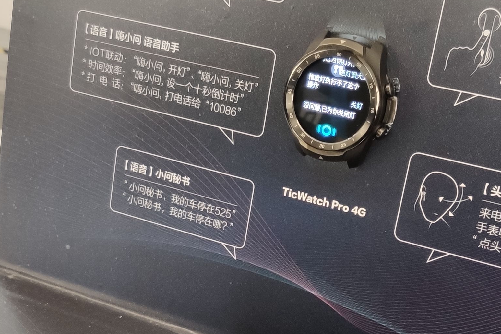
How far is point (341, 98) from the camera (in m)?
0.417
